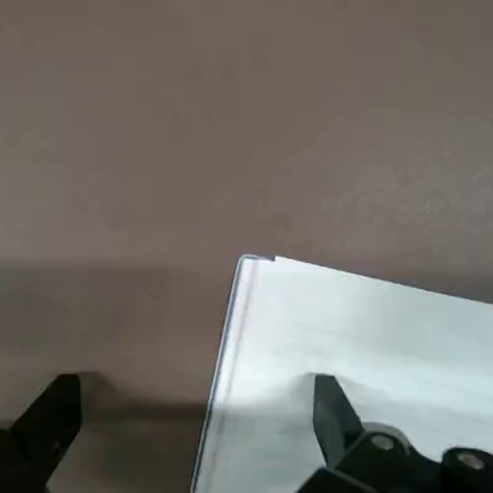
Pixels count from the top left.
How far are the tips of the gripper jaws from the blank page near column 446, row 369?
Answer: 8.9 centimetres
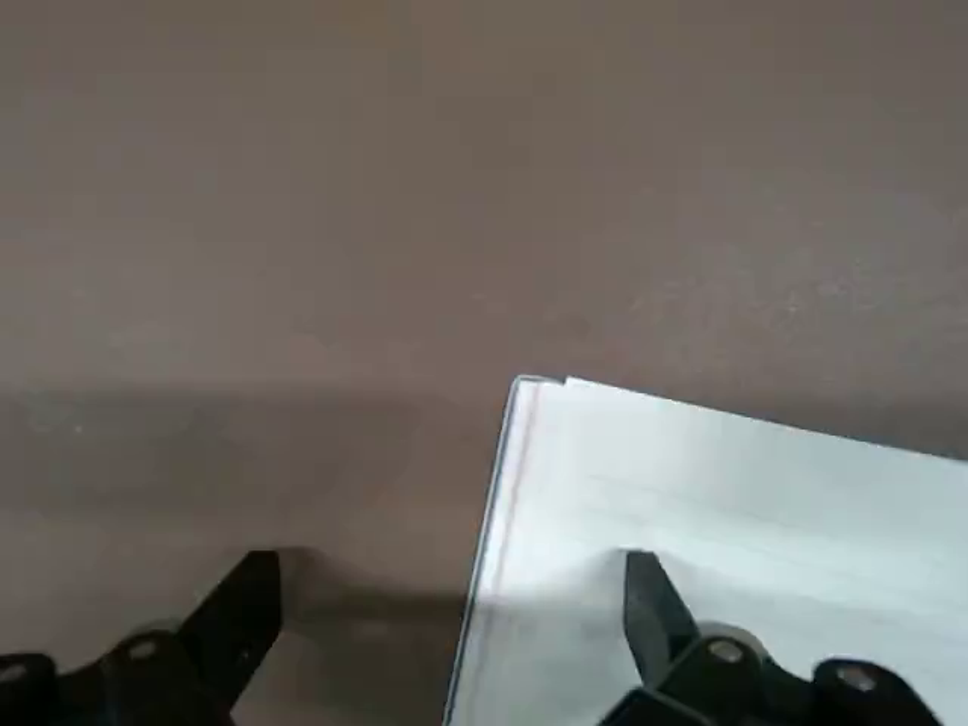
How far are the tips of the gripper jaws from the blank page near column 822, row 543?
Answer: 9.0 centimetres
